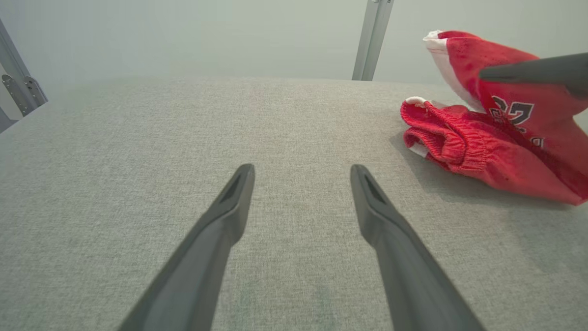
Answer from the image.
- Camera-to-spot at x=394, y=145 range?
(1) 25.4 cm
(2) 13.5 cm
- 1
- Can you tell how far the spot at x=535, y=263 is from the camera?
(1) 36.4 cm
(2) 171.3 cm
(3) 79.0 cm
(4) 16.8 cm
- 4
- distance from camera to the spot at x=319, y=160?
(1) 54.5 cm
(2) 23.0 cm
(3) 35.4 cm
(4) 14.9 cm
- 2
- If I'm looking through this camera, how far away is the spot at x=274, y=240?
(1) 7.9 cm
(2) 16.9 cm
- 2
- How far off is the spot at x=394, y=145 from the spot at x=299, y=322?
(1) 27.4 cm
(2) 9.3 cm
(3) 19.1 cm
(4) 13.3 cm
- 3
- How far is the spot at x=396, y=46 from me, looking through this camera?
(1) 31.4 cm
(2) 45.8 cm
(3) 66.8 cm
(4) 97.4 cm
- 3
